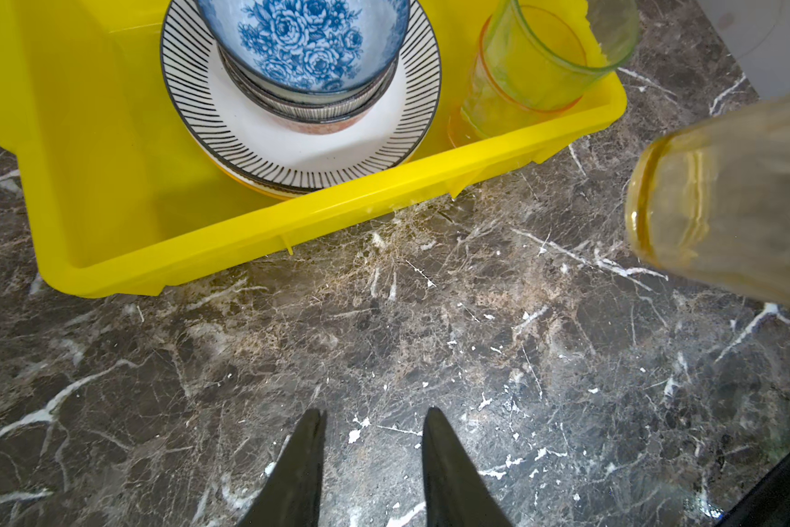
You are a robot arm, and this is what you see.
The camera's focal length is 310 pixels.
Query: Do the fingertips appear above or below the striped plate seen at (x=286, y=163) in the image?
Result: below
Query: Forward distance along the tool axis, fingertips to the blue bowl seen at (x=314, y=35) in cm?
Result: approx. 19.4 cm
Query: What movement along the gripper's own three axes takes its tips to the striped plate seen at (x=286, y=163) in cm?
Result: 6.3 cm left / 4.0 cm up / 17.5 cm forward
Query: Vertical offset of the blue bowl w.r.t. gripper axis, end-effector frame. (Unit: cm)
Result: 11.8 cm up
